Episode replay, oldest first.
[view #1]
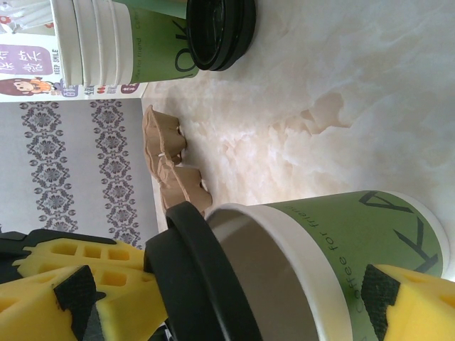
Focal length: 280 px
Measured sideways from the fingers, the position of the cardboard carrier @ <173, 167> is 3 inches left.
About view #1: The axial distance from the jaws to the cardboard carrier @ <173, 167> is 11 inches.
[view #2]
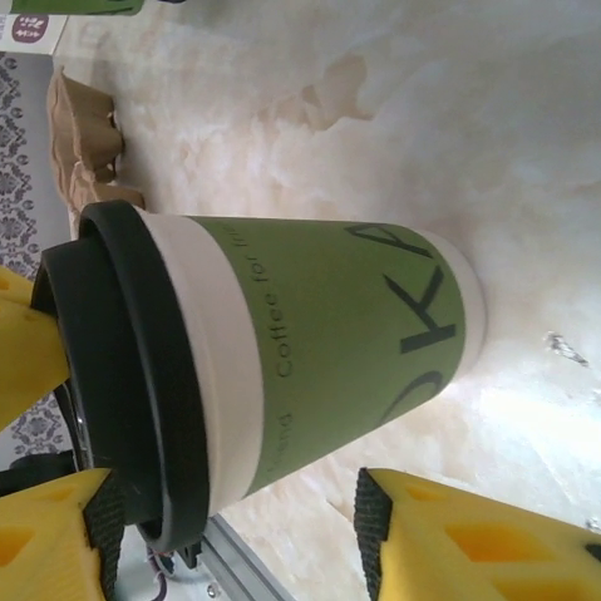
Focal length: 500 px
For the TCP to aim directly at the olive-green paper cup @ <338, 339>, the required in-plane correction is 1 inch right and 1 inch up.
